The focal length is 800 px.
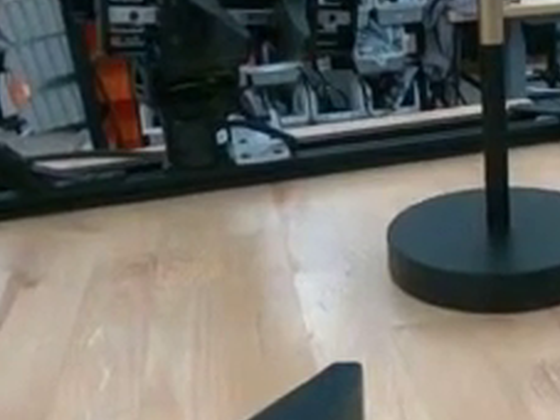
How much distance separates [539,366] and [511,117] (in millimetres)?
452

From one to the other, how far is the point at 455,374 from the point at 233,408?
0.115 metres

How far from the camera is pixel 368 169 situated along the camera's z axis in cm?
74.7

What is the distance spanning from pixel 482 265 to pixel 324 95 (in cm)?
204.2

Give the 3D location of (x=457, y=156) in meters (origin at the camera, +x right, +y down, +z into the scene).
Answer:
(0.171, -0.051, 0.753)

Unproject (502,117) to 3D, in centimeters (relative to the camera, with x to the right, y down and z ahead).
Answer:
(13.9, -5.8, 48.5)

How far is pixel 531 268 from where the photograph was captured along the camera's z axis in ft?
1.477

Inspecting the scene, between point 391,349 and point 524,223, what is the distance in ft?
0.461

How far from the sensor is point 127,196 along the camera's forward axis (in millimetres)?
745

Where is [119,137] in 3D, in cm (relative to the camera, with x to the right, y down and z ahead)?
(-49.8, -22.9, 272.5)

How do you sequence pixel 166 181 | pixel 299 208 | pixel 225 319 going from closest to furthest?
pixel 225 319
pixel 299 208
pixel 166 181

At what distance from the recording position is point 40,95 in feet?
9.573

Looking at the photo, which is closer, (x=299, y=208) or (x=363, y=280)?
(x=363, y=280)

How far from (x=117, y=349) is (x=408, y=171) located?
1.112 feet

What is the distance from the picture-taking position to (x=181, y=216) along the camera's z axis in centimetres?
69.5

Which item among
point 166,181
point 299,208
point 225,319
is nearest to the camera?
point 225,319

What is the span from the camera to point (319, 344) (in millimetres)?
456

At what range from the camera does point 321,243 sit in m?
0.595

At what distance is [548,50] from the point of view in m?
3.603

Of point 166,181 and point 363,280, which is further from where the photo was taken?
point 166,181

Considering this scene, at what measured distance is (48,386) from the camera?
1.509 feet

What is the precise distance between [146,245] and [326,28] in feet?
0.707
